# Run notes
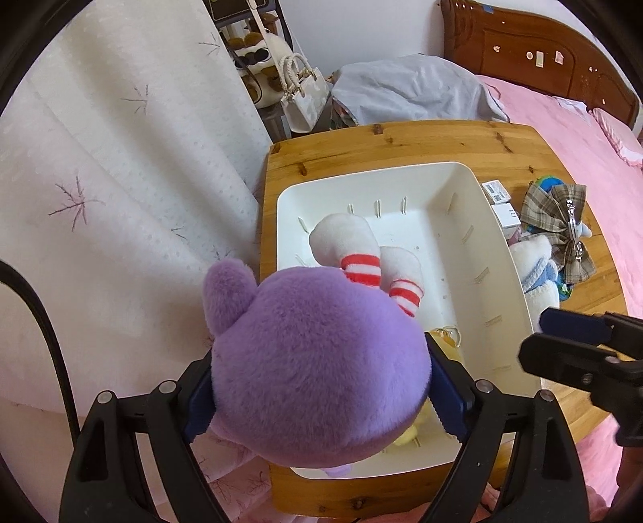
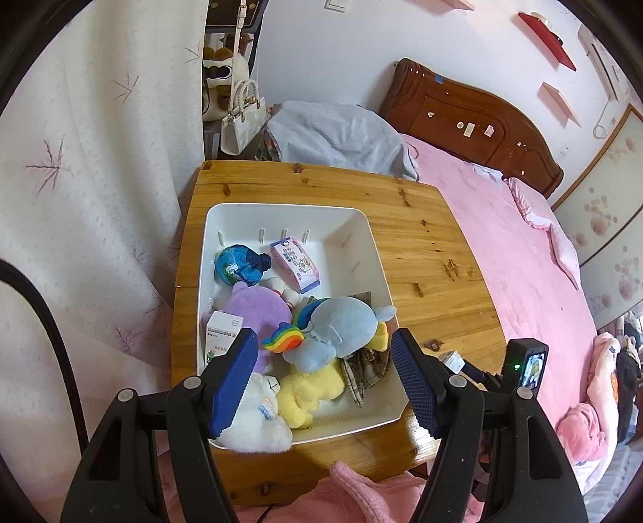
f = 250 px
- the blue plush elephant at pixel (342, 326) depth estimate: 10.1 inches
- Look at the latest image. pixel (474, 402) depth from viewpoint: 2.4 inches
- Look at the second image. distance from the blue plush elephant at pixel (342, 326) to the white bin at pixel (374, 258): 4.6 inches
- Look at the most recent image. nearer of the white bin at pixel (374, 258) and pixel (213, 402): pixel (213, 402)
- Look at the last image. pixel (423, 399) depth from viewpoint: 2.9 inches
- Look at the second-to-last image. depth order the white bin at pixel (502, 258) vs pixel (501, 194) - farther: pixel (501, 194)
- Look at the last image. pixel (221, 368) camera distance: 3.2 inches
